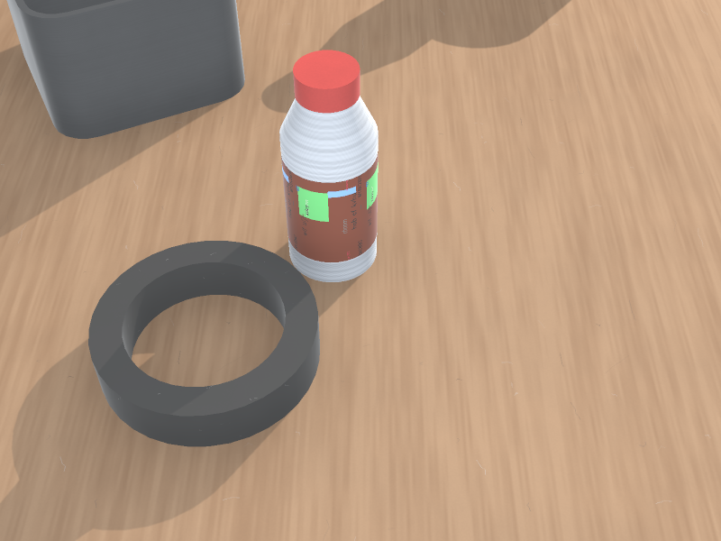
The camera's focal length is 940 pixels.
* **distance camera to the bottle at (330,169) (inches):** 17.1
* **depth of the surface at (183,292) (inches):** 18.8
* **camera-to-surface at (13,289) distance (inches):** 19.2
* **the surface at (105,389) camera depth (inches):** 16.7
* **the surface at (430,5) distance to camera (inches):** 26.5
